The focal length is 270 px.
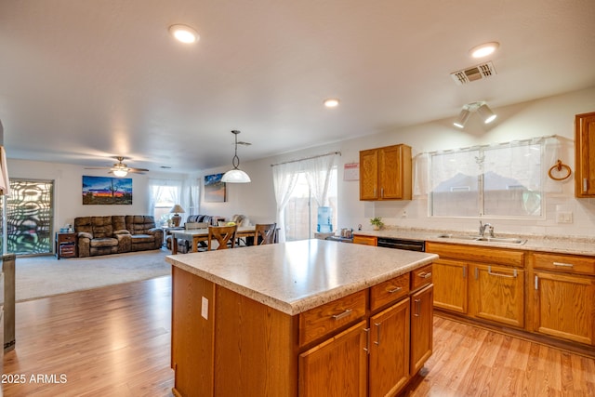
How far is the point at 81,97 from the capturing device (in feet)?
9.70

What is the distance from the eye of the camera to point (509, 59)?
7.29 ft

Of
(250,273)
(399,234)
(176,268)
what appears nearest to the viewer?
(250,273)

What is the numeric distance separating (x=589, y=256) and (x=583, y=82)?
168 centimetres

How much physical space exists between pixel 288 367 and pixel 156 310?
2925 mm

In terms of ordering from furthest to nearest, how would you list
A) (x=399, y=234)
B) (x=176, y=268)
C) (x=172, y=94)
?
(x=399, y=234) > (x=172, y=94) > (x=176, y=268)

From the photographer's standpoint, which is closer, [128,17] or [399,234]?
[128,17]

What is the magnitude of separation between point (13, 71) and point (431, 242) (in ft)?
14.6

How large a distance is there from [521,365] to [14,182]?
33.6 ft

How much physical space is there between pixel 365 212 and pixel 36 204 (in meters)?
8.38

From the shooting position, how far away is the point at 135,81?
102 inches

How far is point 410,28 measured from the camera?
5.98 feet

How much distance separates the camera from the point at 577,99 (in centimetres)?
283

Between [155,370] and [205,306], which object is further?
[155,370]

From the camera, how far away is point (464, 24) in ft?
5.85

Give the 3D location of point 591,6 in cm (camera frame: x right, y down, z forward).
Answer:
(175, -115, 162)

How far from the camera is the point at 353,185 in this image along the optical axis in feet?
15.5

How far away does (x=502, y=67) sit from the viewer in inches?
92.0

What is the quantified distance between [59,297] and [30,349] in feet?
5.41

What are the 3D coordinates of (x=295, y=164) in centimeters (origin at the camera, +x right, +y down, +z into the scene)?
(-5, -72, 571)

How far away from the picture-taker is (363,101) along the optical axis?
3.11 meters

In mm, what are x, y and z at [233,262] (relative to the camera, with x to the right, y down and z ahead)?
(-416, 419, 1775)

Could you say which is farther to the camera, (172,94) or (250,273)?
(172,94)
